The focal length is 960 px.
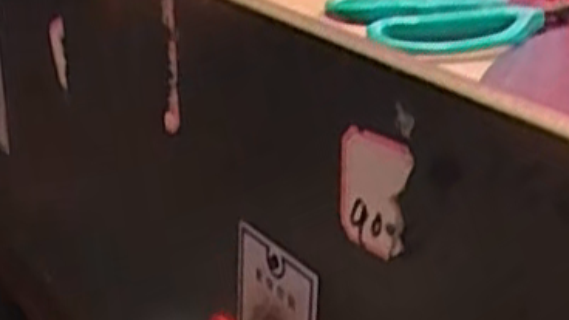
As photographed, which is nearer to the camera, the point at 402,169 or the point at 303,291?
the point at 402,169

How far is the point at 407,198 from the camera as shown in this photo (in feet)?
1.07

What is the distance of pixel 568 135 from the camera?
0.857ft

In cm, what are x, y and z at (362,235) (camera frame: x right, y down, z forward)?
(2.9, 2.8, 35.0)

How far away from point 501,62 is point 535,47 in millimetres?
21

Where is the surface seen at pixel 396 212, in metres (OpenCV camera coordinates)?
(0.039, 0.018, 0.332)

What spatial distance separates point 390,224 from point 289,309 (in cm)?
9.2

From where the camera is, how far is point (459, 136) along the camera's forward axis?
30.1 cm

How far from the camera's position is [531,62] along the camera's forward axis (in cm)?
37.4

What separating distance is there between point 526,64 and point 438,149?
0.276 ft

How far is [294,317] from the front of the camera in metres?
0.41

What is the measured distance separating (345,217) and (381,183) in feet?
0.09

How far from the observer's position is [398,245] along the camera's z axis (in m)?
0.34

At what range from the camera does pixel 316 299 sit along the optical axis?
0.39 m

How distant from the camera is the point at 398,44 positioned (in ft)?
1.31

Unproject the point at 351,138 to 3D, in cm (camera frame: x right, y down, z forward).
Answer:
(2.4, -0.8, 34.1)

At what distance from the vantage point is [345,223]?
354 mm
